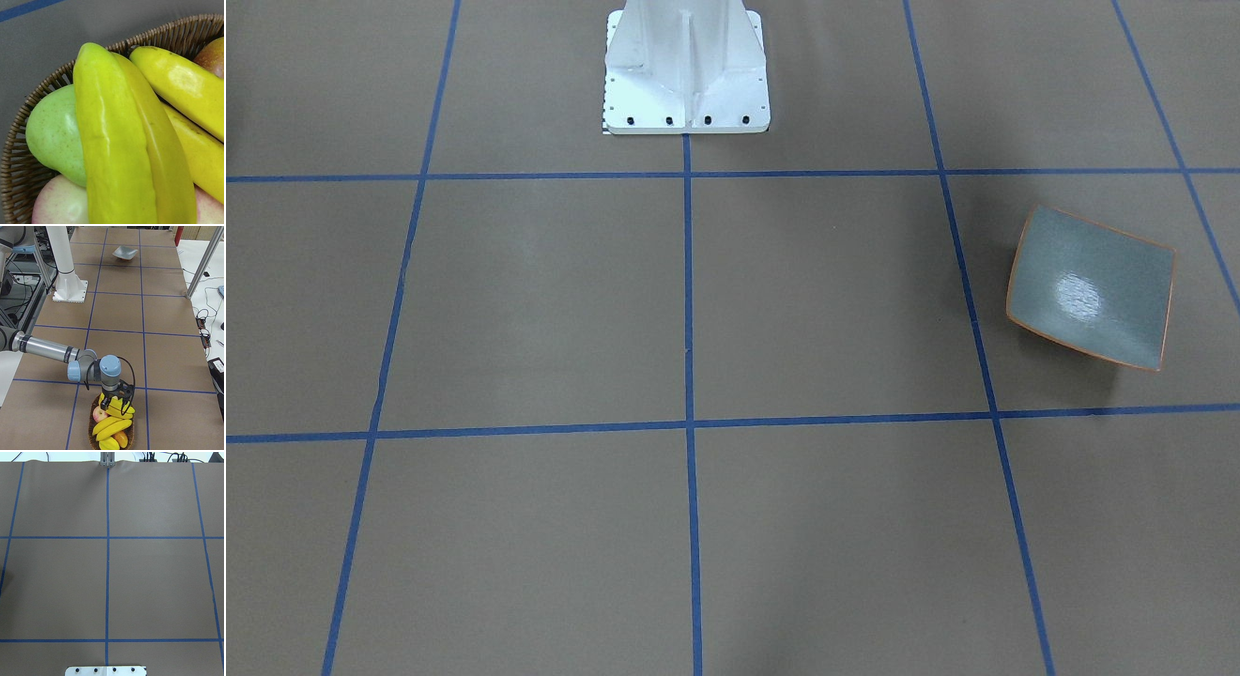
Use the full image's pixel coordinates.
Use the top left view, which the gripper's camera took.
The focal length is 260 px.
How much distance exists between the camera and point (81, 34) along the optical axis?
26.5 centimetres

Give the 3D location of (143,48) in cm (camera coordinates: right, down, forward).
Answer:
(2.7, -5.4, 21.8)

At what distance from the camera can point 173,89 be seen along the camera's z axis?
20.0 centimetres

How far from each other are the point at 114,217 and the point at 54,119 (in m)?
0.08

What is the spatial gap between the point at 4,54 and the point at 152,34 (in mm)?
146

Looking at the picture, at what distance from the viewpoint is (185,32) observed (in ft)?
0.82

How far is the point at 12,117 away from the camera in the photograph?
25.2 centimetres

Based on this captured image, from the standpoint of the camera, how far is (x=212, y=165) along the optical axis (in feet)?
0.63

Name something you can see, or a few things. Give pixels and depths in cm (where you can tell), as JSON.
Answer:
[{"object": "basket", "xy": [16, 159]}, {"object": "bananas", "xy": [114, 154], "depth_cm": 14.5}, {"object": "green pear", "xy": [56, 137], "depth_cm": 18.4}, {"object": "apple", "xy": [58, 215], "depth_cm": 18.4}]

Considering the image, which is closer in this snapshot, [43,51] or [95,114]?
[95,114]

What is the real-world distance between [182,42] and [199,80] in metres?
0.08

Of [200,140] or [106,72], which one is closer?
[106,72]

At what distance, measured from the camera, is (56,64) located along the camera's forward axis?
0.26 metres

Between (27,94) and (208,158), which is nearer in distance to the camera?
(208,158)

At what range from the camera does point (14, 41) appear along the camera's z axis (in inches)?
9.97

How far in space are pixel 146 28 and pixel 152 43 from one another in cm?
4.4

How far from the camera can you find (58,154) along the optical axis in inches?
7.16

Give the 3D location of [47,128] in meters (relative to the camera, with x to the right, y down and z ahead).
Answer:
(-0.047, 0.012, 0.187)
